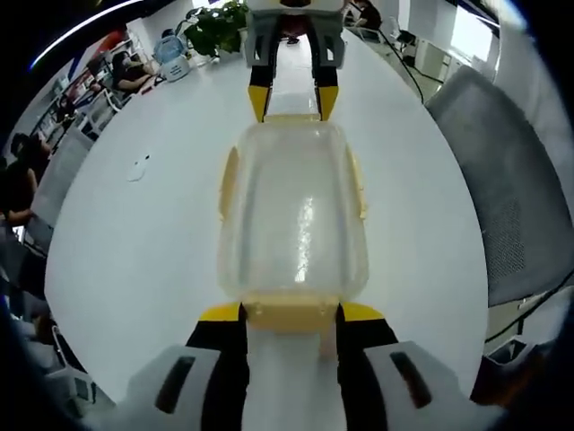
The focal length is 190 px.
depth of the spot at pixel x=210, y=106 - 34 centimeters
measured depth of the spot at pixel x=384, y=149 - 25 centimeters
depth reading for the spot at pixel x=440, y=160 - 24 centimeters
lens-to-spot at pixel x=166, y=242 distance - 21 centimeters
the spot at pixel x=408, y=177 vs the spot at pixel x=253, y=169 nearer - The spot at pixel x=253, y=169
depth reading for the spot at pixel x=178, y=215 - 22 centimeters
